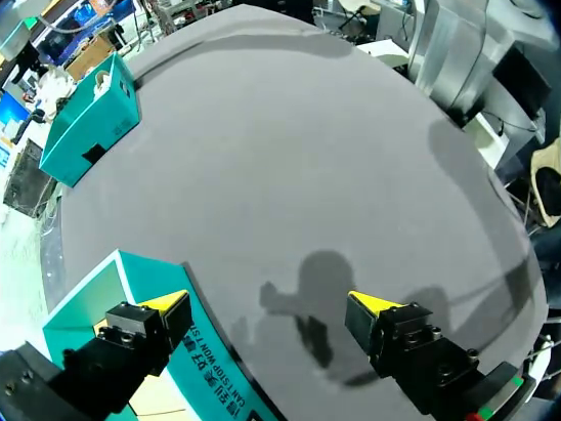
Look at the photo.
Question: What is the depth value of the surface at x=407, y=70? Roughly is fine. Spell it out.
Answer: six hundred fifty-two millimetres

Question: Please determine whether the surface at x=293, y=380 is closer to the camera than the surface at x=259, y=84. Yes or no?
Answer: yes

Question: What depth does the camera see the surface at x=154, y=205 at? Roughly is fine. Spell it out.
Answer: three hundred forty-eight millimetres

